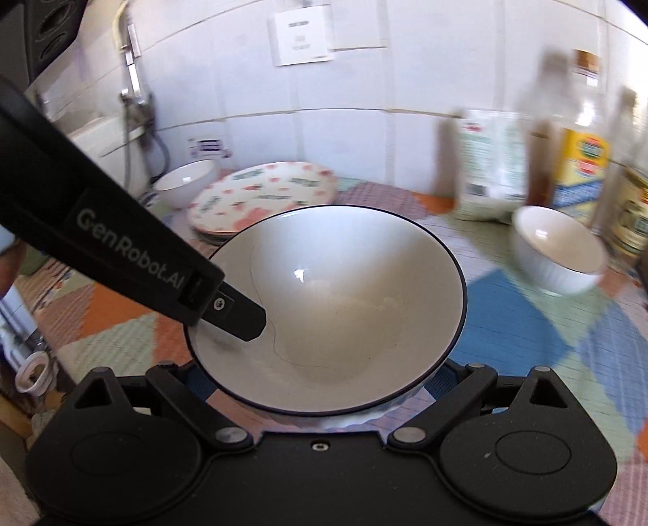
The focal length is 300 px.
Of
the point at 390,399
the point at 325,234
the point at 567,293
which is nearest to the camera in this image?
the point at 390,399

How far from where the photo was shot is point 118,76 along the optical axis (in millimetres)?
490

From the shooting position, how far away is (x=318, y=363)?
13.0 centimetres

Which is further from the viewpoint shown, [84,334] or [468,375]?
[84,334]

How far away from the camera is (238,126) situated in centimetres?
48.6

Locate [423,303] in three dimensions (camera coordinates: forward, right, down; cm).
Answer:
(12.0, 4.3, 0.9)

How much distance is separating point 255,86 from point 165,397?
502mm

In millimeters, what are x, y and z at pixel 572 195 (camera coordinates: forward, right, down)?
(252, 299, -101)

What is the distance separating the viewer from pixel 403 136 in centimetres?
38.5

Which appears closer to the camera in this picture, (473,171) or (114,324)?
(114,324)

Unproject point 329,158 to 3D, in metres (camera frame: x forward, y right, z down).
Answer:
(0.461, 0.016, -0.197)

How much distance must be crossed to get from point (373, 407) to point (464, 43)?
1.346 ft

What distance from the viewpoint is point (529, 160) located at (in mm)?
302

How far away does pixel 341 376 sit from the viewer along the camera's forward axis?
122mm

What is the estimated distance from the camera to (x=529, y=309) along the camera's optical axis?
24.7 cm

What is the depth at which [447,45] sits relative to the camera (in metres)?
0.268

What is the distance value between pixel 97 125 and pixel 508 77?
2.246 ft

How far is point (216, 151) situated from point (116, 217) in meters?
0.581

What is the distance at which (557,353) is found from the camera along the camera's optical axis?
8.08 inches

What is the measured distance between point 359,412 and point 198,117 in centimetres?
61.3

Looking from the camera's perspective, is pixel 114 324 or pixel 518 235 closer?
pixel 518 235

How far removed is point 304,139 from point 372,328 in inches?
16.15

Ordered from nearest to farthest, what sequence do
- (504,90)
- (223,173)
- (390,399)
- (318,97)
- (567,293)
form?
(390,399) → (567,293) → (504,90) → (318,97) → (223,173)
